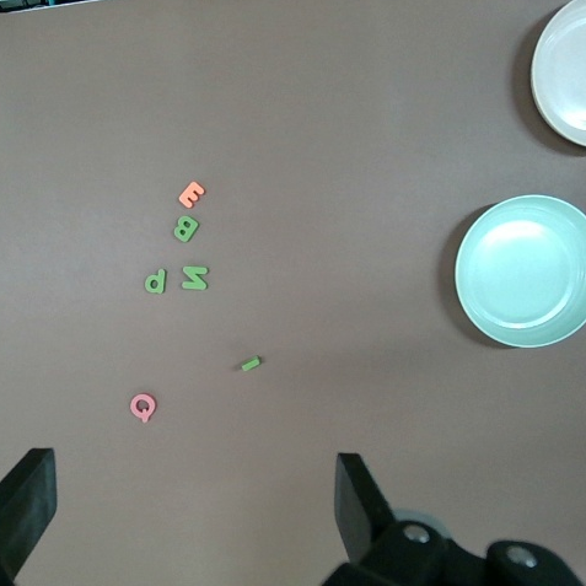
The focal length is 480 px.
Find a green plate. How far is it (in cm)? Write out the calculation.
Pixel: (532, 259)
Endpoints: (531, 195), (531, 347)
Span in the image = 347 - 195 = 152 px
True span ~ 19.7 cm
Depth = focal length * true span / span in the image = 480 * 19.7 / 152 = 62.2 cm
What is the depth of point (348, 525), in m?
0.133
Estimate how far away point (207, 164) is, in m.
0.635
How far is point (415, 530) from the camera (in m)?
0.105
